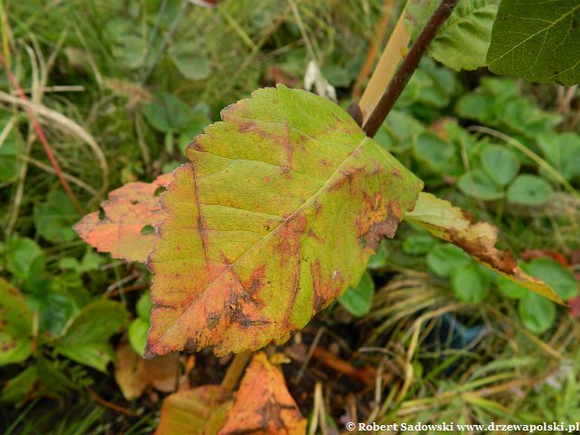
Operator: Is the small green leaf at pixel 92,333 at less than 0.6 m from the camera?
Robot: yes
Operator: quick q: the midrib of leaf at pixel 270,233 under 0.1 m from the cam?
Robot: no
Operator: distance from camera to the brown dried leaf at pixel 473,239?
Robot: approx. 0.244 m
